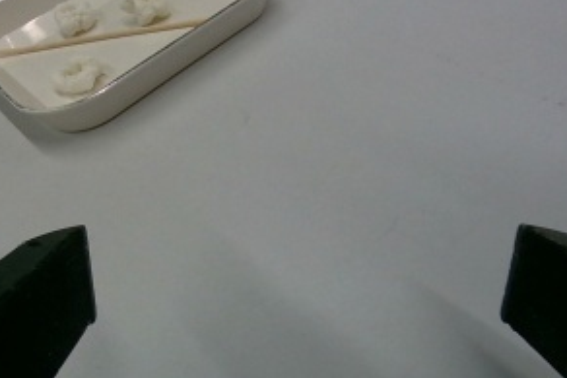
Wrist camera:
Prompt: For someone standing in front of the camera and facing it, is the tray at x=30, y=68 to their right or left?
A: right B: left
Response: A

Prompt: For someone facing the lens head-on, which arm, left or right, could reach the white puff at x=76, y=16 without crossing their body?
A: left B: right
Response: B

